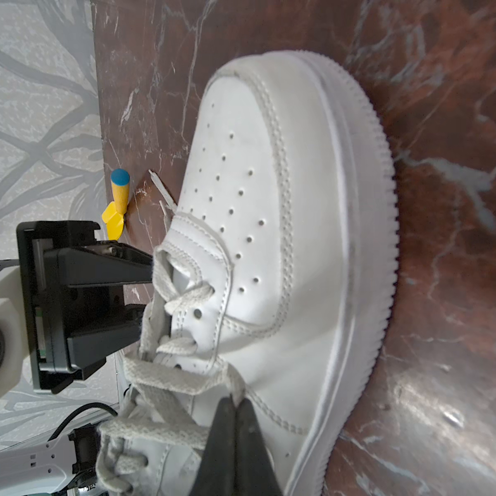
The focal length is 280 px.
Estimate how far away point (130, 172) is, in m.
0.430
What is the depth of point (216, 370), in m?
0.115
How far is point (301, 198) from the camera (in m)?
0.096
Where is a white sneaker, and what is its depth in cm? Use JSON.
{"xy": [275, 253], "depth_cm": 10.0}
